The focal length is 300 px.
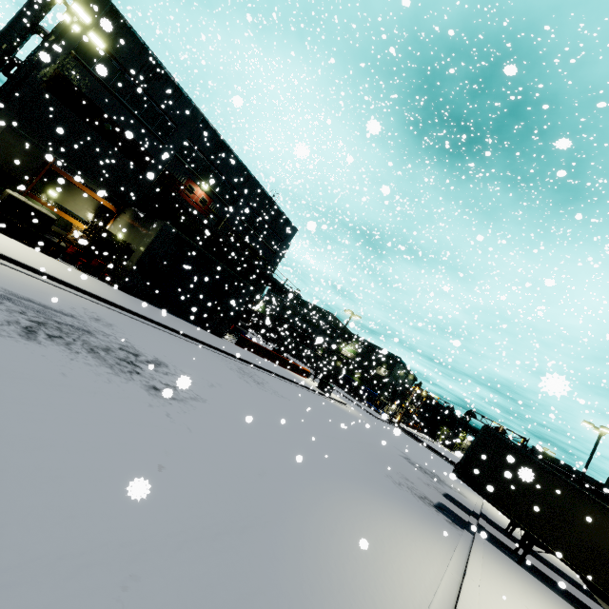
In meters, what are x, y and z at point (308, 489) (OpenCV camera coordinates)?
(0.11, 4.84, 7.96)

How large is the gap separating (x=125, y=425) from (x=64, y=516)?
8.08 feet

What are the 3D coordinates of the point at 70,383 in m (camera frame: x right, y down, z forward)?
(-4.67, 1.57, 6.09)

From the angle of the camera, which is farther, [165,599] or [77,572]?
[165,599]

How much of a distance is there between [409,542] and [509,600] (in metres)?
2.78

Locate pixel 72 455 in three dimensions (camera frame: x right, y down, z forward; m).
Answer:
(-3.30, 2.15, 4.34)

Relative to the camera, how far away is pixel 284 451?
955 cm

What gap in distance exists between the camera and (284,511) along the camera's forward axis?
20.6ft

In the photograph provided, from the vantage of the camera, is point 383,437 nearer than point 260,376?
No

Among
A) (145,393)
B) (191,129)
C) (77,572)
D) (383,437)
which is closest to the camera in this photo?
(77,572)

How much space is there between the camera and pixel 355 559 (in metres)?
6.11

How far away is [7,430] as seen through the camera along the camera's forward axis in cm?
408

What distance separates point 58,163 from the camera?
37.5 ft

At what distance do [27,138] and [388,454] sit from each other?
102 feet

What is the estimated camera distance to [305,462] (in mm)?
9750

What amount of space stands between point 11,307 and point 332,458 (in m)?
11.3

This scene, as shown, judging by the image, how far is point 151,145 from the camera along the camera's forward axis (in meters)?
23.8

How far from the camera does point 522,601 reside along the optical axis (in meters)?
8.59

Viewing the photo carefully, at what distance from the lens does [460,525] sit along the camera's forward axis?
13.9 meters

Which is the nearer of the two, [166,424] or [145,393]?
[166,424]

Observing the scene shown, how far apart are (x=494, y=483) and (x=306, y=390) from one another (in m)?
16.6

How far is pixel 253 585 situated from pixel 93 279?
17180 millimetres

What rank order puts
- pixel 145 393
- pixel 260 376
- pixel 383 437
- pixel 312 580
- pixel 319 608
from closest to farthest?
pixel 319 608 < pixel 312 580 < pixel 145 393 < pixel 260 376 < pixel 383 437
